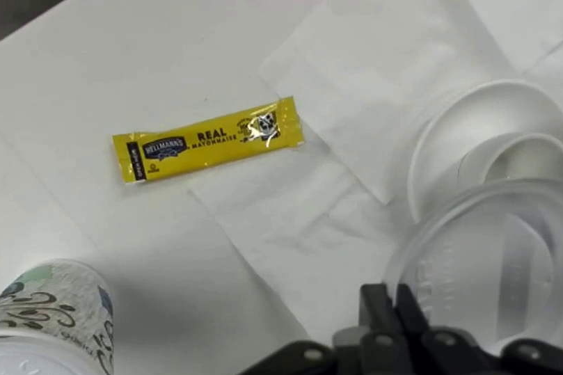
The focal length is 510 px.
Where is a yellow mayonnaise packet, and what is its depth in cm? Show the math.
Location: (210, 139)
Edges: (118, 162), (300, 121)
Span in pixels = sqrt((300 - 118)^2 + (162 - 121)^2) = 187 px
True span ≈ 11.1 cm
Distance from the camera = focal length * true span / span in pixels = 510 * 11.1 / 187 = 30.3 cm
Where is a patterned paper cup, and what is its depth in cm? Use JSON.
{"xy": [56, 306], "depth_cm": 25.0}
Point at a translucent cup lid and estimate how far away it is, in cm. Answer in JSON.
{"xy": [474, 264], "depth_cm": 19.1}
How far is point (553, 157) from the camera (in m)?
0.350
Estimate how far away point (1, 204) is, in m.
0.298
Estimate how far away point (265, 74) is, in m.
0.302
